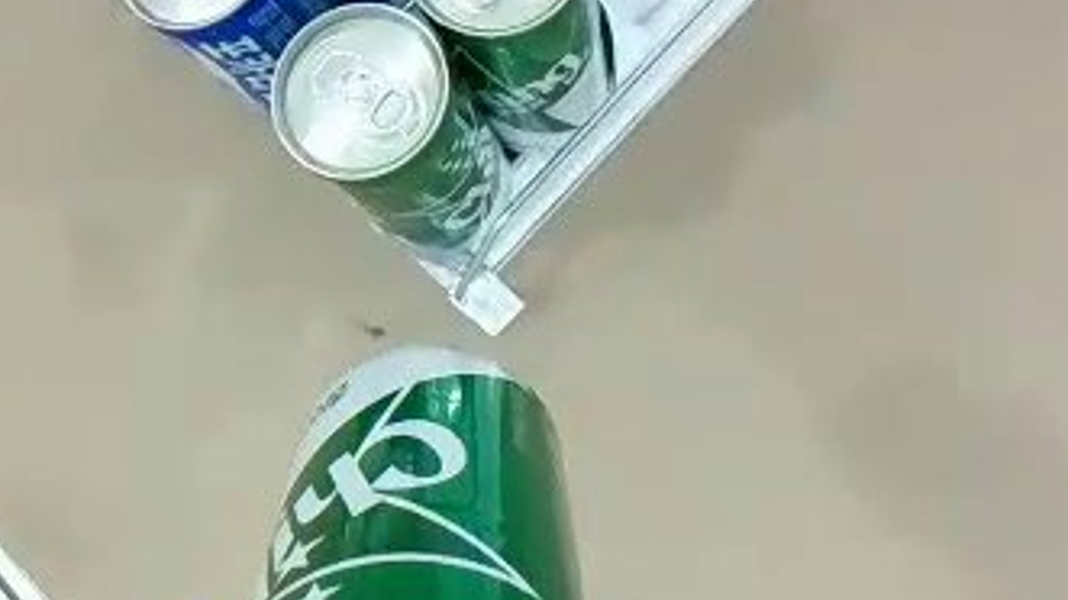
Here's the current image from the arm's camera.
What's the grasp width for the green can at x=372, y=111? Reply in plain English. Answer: Around 4.7 cm, I'd say.
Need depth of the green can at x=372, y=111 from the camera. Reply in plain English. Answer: Looks like 31.8 cm.
